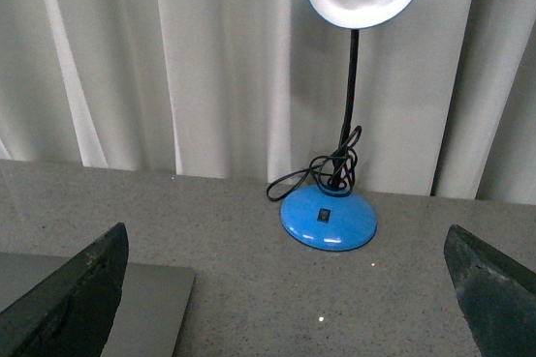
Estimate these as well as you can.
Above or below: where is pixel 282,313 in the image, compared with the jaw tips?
below

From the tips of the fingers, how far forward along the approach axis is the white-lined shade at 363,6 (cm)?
34.4 centimetres

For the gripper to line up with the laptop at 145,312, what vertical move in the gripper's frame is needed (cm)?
29.9 centimetres down

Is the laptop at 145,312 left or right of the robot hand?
left

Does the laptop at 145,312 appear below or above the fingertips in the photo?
below

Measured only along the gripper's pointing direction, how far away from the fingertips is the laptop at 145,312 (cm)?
19.9 centimetres

